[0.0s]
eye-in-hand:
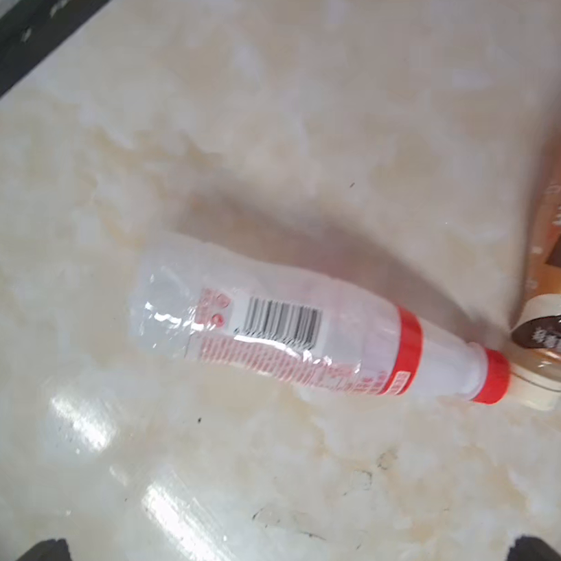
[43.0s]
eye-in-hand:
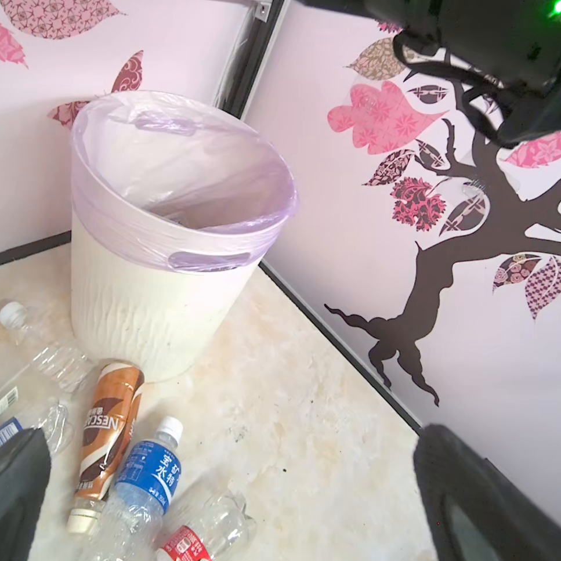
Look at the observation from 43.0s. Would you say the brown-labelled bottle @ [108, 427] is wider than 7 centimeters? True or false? False
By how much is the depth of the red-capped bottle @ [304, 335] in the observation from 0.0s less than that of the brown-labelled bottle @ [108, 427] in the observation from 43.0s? 22.5 centimeters
